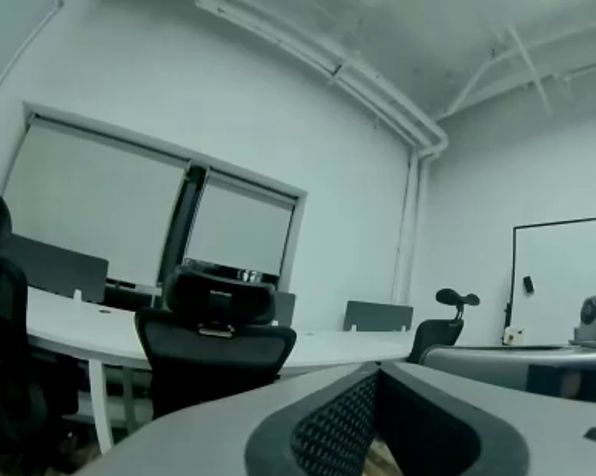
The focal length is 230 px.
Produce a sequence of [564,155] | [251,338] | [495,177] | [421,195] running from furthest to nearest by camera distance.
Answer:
[421,195]
[495,177]
[564,155]
[251,338]

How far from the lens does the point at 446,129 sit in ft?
7.28

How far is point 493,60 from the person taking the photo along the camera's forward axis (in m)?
1.33

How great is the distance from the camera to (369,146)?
204.6cm

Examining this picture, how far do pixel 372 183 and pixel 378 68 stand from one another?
132.4cm

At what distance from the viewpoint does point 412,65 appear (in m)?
1.93

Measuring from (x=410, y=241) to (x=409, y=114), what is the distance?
1.25 metres

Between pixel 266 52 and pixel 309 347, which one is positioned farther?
pixel 266 52

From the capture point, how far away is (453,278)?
67.75 inches

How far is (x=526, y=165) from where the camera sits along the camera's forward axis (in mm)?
1330

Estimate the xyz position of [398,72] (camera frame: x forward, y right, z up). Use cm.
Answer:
(207.1, 96.1, 182.6)

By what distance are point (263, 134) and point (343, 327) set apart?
1.57 m

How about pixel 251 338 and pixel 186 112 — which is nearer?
pixel 251 338

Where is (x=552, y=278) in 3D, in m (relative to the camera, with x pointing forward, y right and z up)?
(0.847, 1.498, -0.244)

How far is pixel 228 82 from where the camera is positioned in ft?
5.19

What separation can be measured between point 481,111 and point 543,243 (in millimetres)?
1767

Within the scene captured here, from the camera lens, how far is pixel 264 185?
177.8 cm

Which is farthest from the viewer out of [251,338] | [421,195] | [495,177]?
[421,195]

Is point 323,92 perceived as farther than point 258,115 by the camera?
Yes

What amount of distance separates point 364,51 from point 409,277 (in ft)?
7.68

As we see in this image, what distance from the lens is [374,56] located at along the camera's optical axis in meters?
1.97

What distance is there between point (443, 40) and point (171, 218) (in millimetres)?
2727

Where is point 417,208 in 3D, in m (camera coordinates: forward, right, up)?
(2.176, 1.206, 0.327)
